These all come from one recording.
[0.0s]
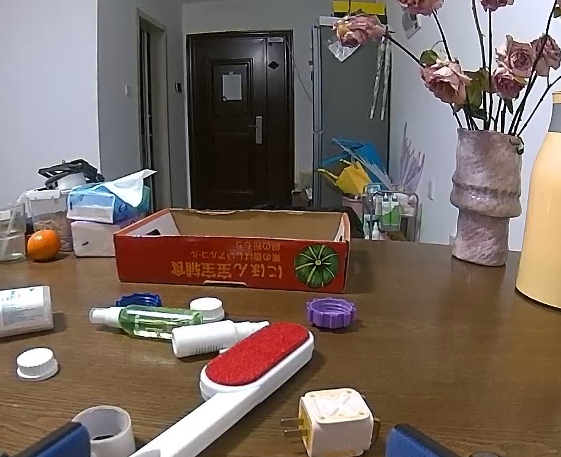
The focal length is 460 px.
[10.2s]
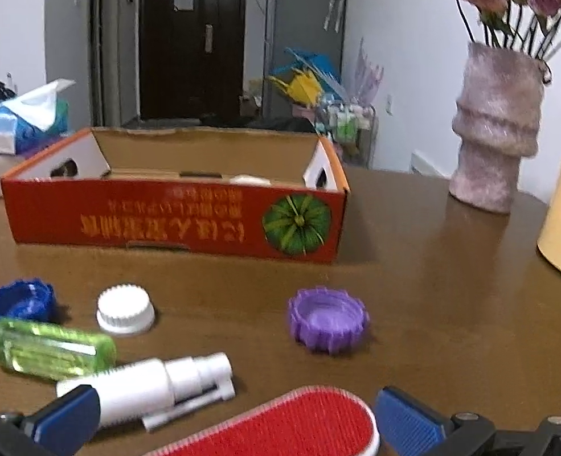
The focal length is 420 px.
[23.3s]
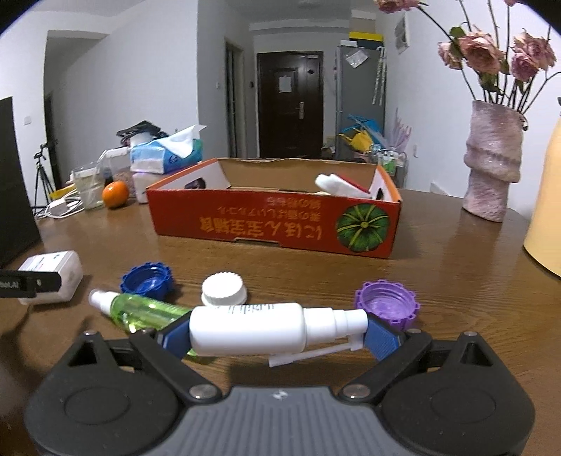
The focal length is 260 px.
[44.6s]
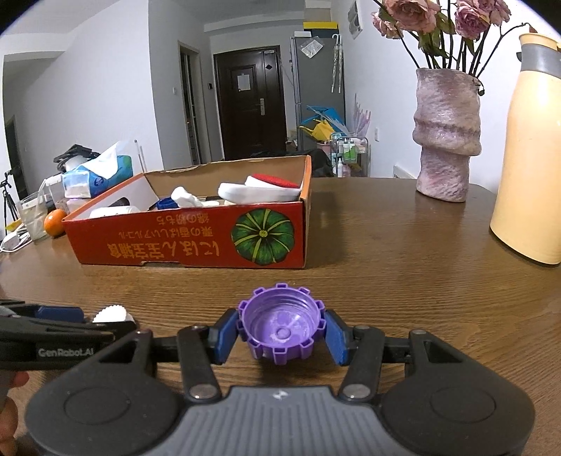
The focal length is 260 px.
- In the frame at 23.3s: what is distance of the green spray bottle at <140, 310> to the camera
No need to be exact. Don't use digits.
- seven inches
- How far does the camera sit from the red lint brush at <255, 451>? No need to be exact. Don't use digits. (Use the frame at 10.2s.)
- six inches
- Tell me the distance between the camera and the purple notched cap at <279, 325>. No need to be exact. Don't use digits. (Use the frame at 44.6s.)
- six inches
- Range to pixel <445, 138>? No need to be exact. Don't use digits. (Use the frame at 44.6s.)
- thirteen inches
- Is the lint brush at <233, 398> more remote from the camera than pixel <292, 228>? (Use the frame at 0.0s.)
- no
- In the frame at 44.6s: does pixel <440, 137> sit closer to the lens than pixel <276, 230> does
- no
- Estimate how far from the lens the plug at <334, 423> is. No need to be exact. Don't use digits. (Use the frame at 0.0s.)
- eleven inches
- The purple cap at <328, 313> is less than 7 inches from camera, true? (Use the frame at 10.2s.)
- no
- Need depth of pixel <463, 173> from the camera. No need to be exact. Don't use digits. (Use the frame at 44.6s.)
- fifteen inches
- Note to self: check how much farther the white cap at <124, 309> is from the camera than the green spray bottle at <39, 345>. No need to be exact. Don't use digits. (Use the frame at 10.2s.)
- two inches
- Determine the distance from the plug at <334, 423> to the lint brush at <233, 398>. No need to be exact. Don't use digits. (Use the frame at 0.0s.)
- three inches
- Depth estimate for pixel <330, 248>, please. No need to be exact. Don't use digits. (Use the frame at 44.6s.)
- eleven inches
